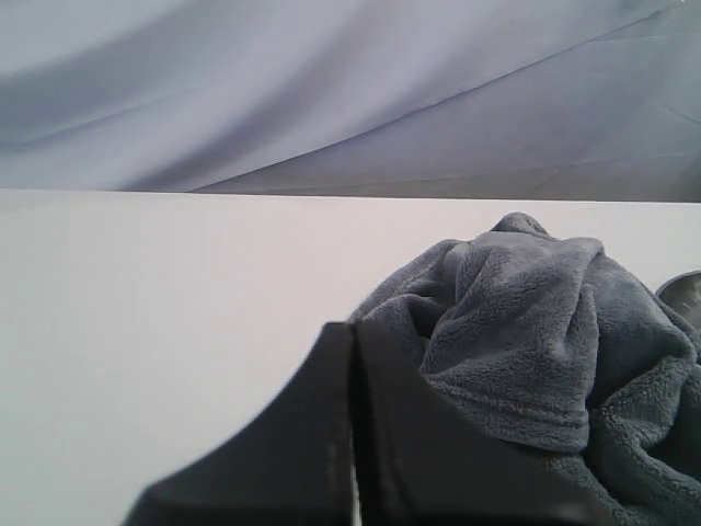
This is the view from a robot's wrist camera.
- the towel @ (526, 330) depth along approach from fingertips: 16.4 centimetres
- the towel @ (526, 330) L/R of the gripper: Right
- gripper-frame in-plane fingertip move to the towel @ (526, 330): Right: 9.8 centimetres, down: 8.2 centimetres
